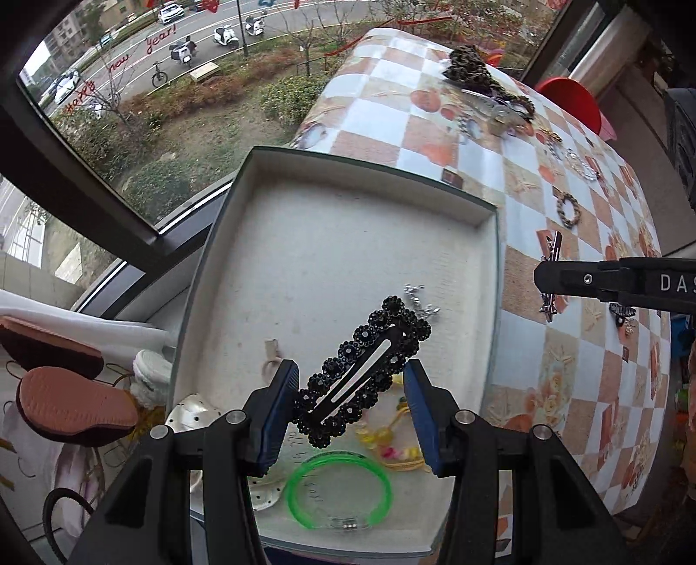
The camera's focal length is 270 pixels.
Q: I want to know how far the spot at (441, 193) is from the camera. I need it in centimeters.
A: About 20.3 centimeters.
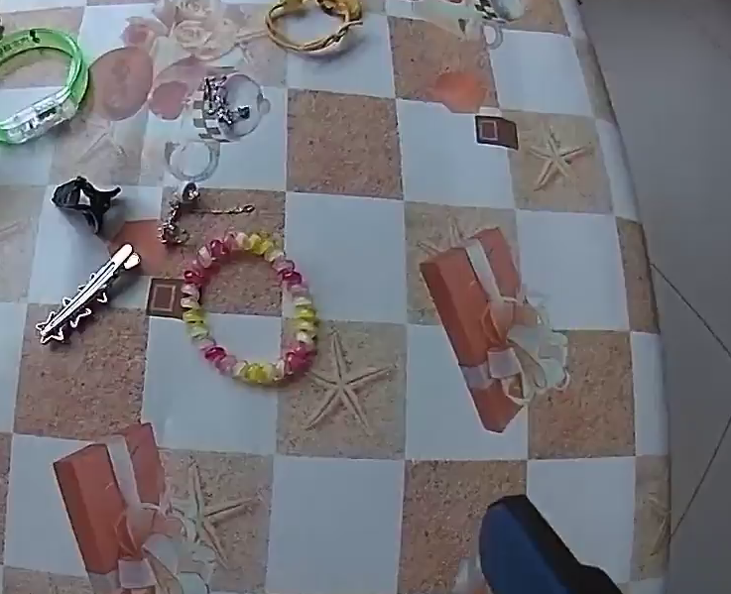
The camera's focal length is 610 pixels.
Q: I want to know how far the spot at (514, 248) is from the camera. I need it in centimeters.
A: About 33.2 centimeters.
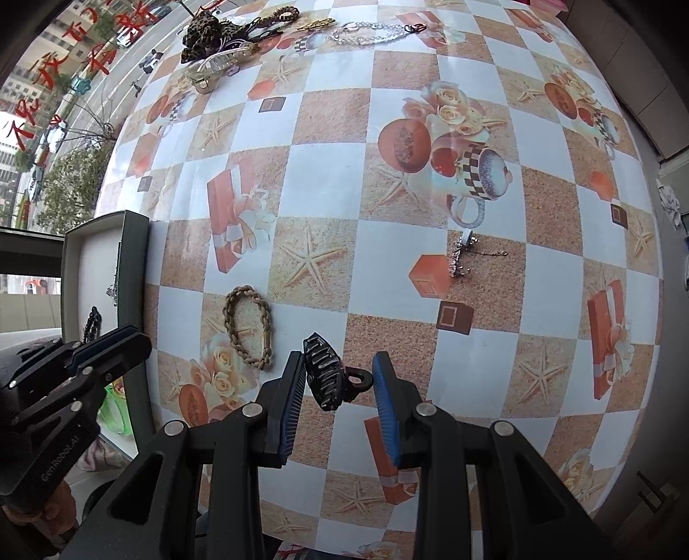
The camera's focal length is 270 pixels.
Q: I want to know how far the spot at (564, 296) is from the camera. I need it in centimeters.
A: About 15.2 centimeters.
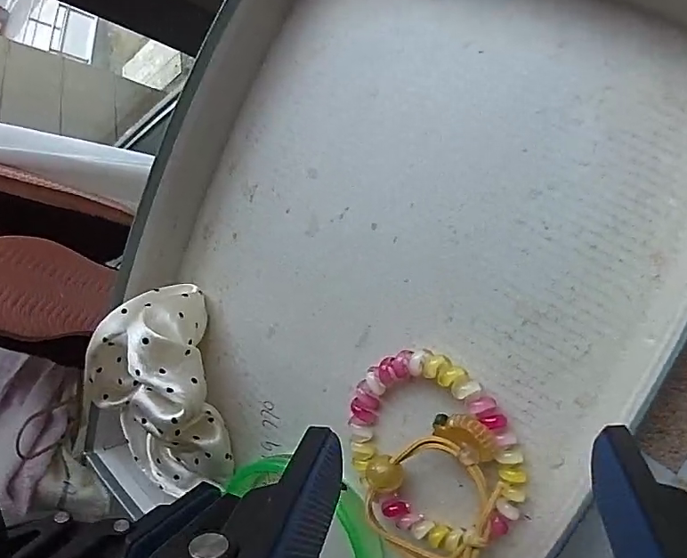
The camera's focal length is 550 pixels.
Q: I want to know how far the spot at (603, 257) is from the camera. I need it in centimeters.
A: About 16.1 centimeters.
